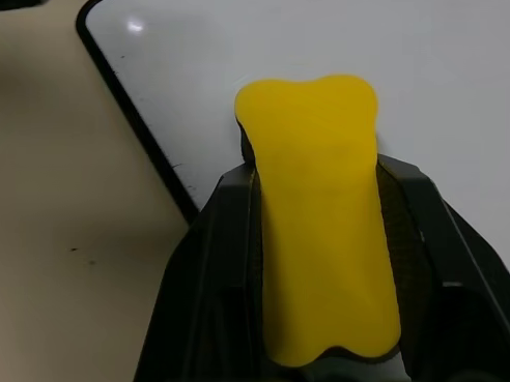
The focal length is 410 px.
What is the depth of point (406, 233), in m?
0.073
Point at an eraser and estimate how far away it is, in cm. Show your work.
Pixel: (319, 210)
Edge pixels: (304, 80), (331, 347)
Size in pixels = √((331 − 304)² + (347 − 80)²) = 268 px
Actual size ≈ 6.0 cm
Distance from the camera = focal length × actual size ÷ size in pixels = 410 × 6.0 ÷ 268 = 9.2 cm
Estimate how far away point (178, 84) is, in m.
0.120
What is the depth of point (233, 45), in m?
0.124
